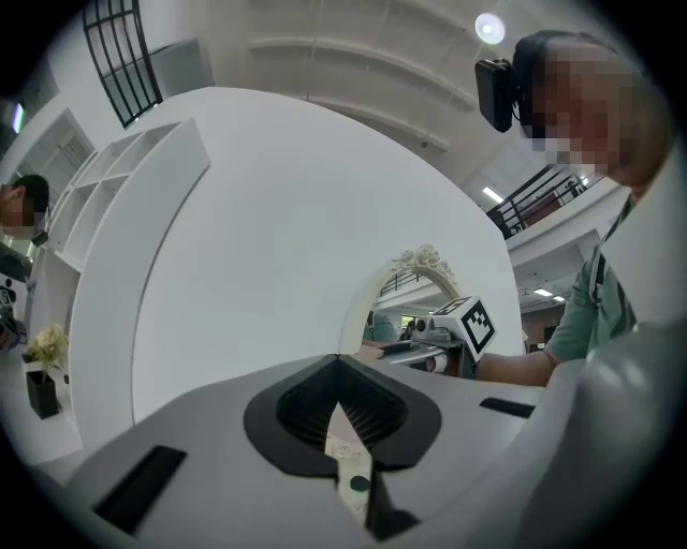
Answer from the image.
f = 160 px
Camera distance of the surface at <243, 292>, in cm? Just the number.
41.3
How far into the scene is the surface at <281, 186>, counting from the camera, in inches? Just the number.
21.5
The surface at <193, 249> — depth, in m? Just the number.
0.419
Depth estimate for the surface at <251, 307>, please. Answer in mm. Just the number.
406
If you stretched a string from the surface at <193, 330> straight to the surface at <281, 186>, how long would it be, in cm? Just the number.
56.7
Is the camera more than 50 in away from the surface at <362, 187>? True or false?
False
